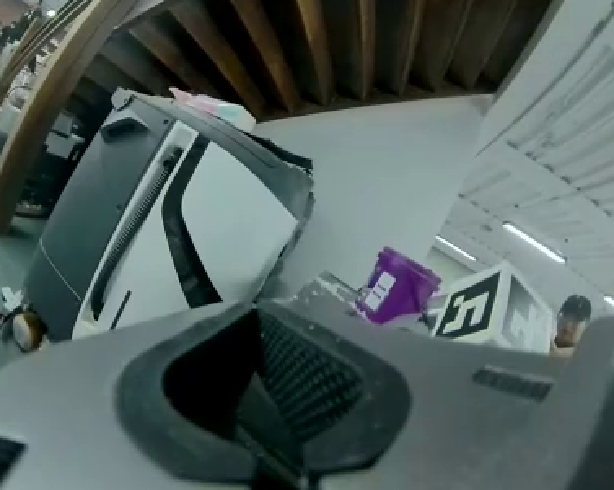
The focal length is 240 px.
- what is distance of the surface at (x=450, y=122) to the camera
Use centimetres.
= 161.3
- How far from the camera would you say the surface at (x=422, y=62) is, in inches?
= 52.1
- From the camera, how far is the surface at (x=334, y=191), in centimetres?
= 174.5
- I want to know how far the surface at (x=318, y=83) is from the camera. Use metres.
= 1.395
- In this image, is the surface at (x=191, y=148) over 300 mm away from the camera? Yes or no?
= Yes
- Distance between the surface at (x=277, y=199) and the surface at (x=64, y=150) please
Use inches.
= 60.2
